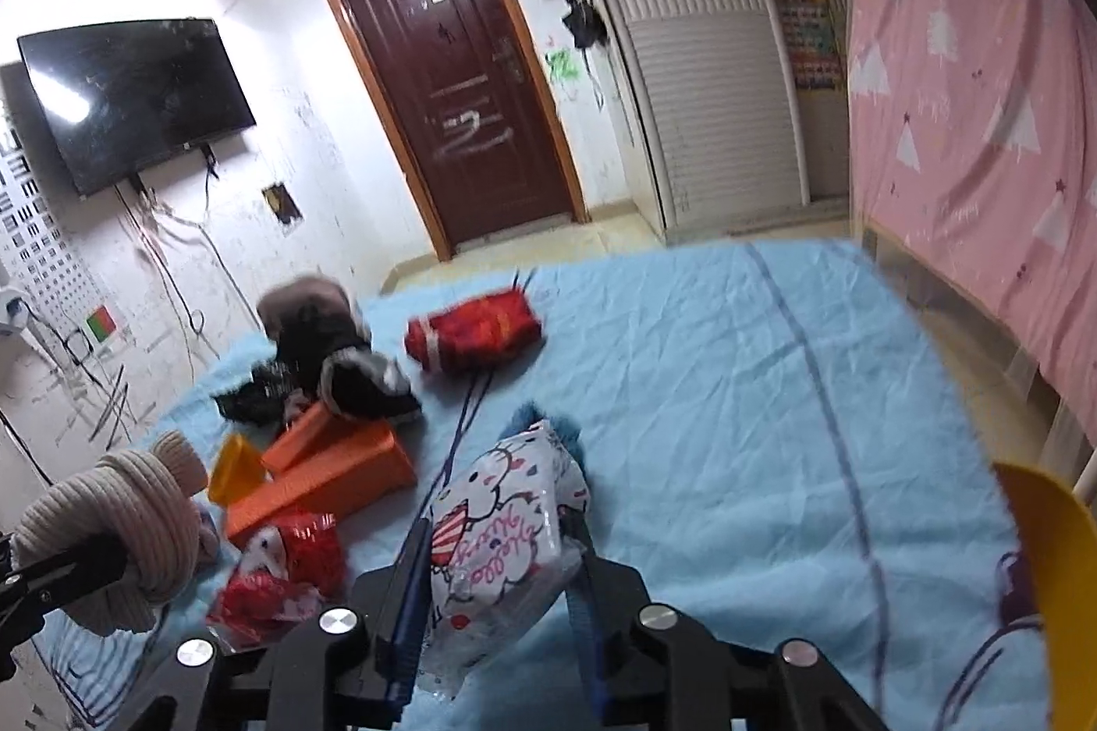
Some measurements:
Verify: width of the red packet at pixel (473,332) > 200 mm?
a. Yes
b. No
b.
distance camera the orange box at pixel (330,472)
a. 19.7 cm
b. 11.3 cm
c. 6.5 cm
a.
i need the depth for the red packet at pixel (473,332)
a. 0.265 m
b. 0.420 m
a.
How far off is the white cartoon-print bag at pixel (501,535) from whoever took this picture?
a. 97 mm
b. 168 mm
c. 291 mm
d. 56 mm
a.
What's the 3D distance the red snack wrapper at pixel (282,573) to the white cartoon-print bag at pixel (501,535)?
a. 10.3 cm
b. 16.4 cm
a.
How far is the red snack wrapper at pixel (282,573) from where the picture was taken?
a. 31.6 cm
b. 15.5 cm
b.
